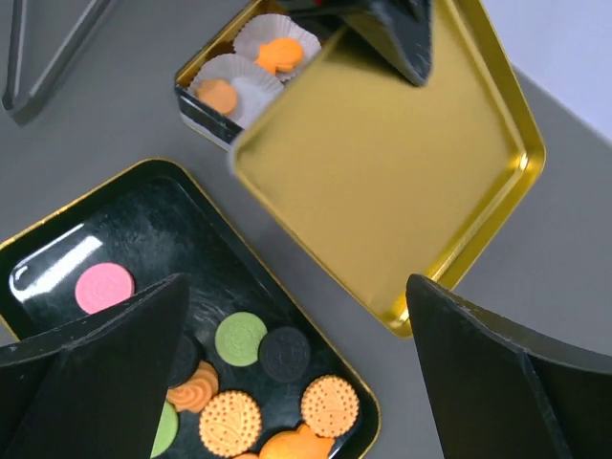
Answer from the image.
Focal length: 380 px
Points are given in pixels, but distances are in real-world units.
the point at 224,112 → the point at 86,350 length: 32.4 cm
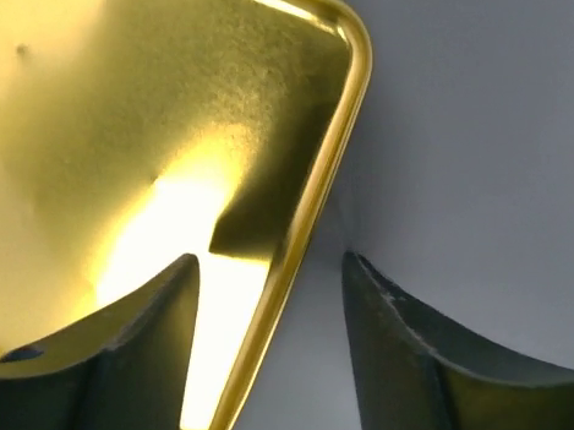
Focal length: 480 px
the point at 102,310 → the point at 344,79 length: 8.8 cm
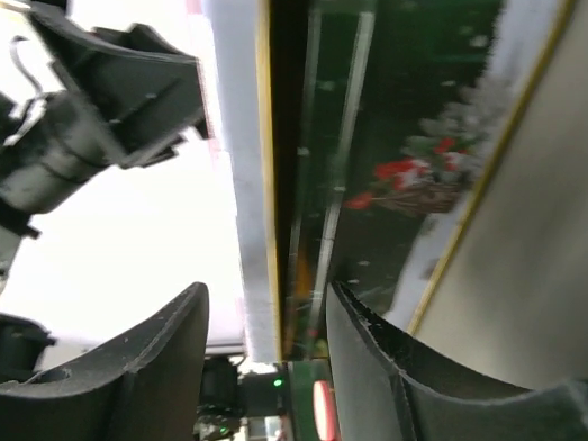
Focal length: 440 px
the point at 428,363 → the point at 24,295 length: 95.8 cm
